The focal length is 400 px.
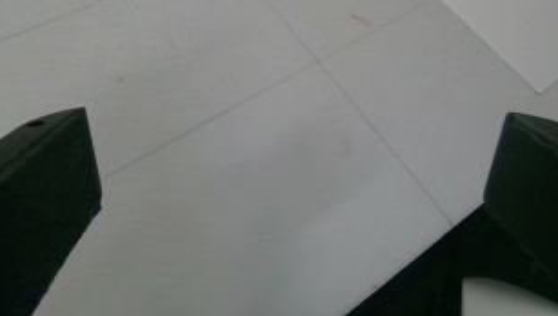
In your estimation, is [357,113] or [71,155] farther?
[357,113]

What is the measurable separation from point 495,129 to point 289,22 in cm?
12.6

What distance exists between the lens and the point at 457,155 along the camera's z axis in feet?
0.673

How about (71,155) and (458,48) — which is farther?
(458,48)

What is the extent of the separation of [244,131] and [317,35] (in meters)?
0.074

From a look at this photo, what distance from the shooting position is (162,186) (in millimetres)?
176

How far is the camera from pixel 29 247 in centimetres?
6.6

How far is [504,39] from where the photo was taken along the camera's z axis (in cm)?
24.1

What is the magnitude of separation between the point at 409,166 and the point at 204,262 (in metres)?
0.110

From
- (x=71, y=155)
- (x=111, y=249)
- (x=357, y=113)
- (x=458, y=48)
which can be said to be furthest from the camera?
(x=458, y=48)

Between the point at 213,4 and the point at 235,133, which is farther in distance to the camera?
the point at 213,4

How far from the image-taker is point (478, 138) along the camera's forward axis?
211mm

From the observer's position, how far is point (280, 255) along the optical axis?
0.172 metres

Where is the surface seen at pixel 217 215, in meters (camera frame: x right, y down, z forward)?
(-0.028, 0.025, 0.175)

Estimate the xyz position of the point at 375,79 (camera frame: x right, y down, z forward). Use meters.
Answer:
(0.052, -0.043, 0.216)

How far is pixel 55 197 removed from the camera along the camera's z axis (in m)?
0.072

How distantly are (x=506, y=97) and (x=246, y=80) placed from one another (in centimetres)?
14.6

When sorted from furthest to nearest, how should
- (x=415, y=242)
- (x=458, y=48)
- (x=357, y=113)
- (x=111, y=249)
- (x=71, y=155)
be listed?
(x=458, y=48)
(x=357, y=113)
(x=415, y=242)
(x=111, y=249)
(x=71, y=155)

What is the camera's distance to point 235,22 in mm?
217

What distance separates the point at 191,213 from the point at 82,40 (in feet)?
0.355

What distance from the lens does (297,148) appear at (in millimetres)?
193

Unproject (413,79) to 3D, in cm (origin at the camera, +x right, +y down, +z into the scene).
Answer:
(7.4, -4.4, 22.0)

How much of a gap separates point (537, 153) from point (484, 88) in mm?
163
